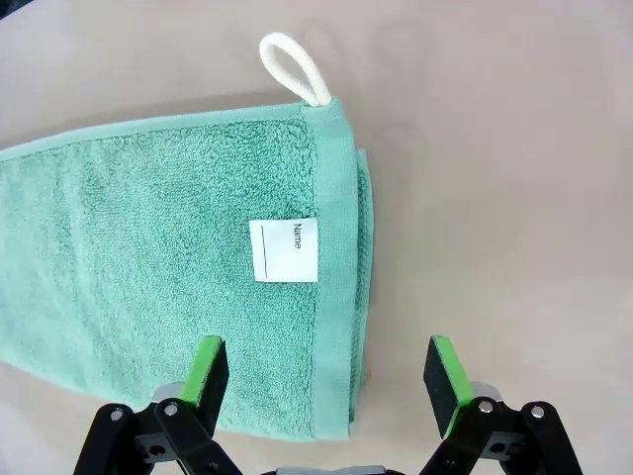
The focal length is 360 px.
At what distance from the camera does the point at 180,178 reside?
6.40 inches

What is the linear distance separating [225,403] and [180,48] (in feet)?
0.634

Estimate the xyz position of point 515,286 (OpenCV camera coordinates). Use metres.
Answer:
(0.105, 0.022, 0.169)

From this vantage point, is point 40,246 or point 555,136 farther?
point 40,246

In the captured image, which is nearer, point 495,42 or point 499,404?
point 499,404

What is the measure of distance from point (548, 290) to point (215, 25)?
223mm

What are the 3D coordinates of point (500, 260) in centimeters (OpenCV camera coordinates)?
(9.3, 0.8, 16.7)

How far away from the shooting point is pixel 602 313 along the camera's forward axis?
16.8 cm

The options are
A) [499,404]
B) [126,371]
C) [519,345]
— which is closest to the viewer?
[499,404]

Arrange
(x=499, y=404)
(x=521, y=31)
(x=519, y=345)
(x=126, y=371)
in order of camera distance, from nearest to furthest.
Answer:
(x=499, y=404), (x=521, y=31), (x=519, y=345), (x=126, y=371)

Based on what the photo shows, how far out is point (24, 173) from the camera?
175 millimetres

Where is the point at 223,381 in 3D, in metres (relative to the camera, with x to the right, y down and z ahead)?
(-0.035, 0.050, 0.123)

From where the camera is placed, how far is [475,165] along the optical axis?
0.514 ft

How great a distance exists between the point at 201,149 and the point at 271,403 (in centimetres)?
13.5

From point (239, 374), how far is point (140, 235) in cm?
9.2

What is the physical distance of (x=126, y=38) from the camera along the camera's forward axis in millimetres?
153

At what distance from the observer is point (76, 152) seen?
0.546 feet

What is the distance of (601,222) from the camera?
0.155 meters

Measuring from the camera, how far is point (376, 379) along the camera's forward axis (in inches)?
7.46

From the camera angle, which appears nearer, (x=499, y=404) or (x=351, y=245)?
(x=499, y=404)

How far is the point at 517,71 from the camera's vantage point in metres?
0.142

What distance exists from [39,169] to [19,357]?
0.162 m

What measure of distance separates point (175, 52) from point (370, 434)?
244 mm
